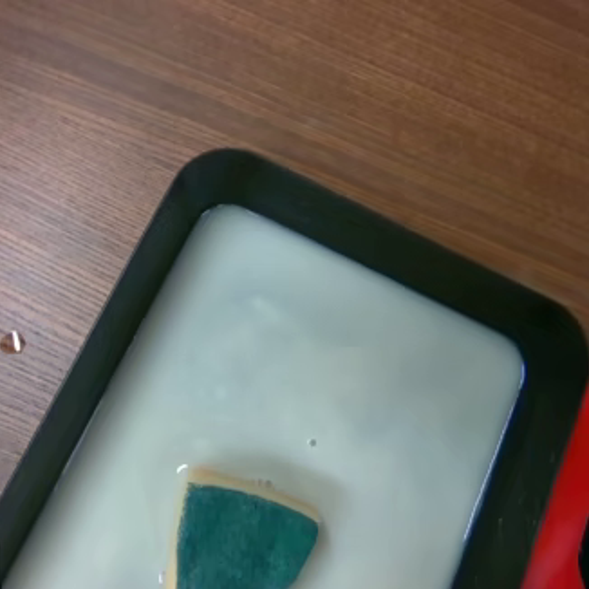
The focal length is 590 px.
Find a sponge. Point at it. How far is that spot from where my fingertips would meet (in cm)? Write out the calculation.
Where the fingertips would meet: at (284, 533), depth ≈ 9.5 cm
Sponge: at (235, 570), depth ≈ 24.3 cm
Ahead = object depth − fingertip depth = 24.3 − 9.5 = 14.8 cm
Right of the fingertips ≈ -2.2 cm
Down from the fingertips ≈ 6.7 cm
Distance = √(ahead² + right² + down²) = √(14.8² + (-2.2)² + 6.7²) = 16.4 cm
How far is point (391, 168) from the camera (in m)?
0.29
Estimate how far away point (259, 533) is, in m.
0.25
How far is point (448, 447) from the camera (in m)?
0.26
